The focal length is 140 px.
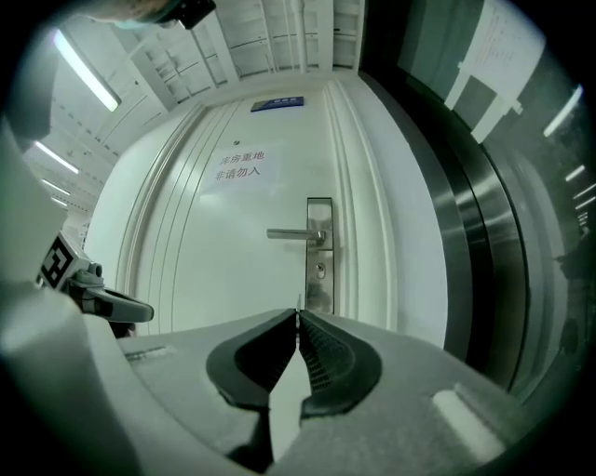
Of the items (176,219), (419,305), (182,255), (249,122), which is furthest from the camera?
(249,122)

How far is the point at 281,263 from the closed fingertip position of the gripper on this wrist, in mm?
249

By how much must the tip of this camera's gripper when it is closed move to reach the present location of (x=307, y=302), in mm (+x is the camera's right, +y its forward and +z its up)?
(27, 208, -103)

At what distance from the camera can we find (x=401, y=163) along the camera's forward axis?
14.71 inches

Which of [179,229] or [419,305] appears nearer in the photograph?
[419,305]

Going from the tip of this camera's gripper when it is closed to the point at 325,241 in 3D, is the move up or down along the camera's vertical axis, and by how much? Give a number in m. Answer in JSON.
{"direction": "up", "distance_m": 0.043}

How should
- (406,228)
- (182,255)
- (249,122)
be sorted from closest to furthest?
(406,228), (182,255), (249,122)

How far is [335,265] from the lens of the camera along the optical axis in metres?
0.330

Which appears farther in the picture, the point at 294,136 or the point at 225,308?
the point at 294,136

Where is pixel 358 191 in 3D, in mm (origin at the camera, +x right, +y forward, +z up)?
(156, 345, 122)

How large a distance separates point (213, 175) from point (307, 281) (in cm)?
51.2

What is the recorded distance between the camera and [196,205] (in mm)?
435

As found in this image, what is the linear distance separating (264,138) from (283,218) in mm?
390

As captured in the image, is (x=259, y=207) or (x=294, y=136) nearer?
(x=259, y=207)

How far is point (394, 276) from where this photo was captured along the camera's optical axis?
26.3cm

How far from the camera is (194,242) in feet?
1.299

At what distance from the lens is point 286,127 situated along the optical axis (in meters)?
0.508

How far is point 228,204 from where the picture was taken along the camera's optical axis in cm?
42.1

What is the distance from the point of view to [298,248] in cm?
35.9

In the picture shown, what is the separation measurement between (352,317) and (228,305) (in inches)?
12.26

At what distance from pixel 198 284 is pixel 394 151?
30.44 inches

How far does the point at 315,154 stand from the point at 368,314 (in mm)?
497

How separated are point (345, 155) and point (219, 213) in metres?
0.439

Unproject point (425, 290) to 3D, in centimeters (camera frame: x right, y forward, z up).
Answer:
(30.5, 26.0, -13.0)

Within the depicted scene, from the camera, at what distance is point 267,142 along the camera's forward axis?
1.602 ft

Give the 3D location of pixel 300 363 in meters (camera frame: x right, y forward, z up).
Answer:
(0.003, 0.272, -0.305)

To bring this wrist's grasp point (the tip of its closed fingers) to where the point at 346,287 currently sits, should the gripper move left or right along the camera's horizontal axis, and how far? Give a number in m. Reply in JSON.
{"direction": "right", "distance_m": 0.114}
